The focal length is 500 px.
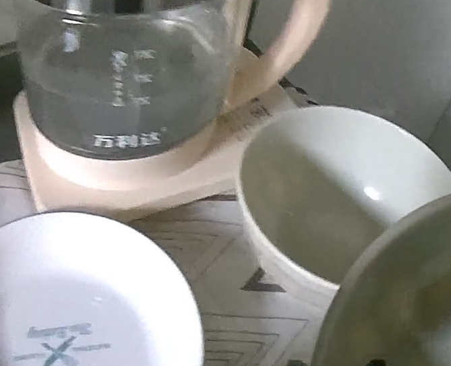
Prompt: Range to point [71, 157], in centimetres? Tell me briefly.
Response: From the lens, point [71, 157] is about 33 cm away.

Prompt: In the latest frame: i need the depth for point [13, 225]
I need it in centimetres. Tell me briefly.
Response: Point [13, 225] has a depth from the camera of 31 cm.

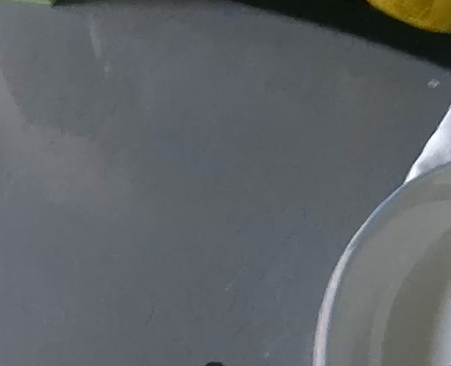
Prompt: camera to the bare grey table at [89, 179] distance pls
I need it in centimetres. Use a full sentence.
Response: The z-distance from the camera to the bare grey table at [89, 179] is 27 cm.

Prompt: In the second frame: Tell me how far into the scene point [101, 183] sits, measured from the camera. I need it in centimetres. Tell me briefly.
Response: The z-distance from the camera to point [101, 183] is 27 cm.

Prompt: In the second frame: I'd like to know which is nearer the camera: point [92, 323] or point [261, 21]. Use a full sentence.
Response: Measured from the camera, the closer of point [92, 323] and point [261, 21] is point [92, 323].

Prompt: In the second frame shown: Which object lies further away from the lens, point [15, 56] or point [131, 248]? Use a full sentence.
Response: Of point [15, 56] and point [131, 248], the camera is farther from point [15, 56].

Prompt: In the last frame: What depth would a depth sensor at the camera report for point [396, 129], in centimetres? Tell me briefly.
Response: In camera coordinates, point [396, 129] has a depth of 28 cm.

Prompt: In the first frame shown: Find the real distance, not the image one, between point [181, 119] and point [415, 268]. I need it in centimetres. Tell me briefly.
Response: Straight-line distance, point [181, 119] to point [415, 268]: 20 cm.

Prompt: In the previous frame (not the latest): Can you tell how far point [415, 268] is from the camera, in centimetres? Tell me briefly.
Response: The image puts point [415, 268] at a depth of 17 cm.

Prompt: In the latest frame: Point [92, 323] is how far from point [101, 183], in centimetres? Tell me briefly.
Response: Point [101, 183] and point [92, 323] sit about 8 cm from each other.

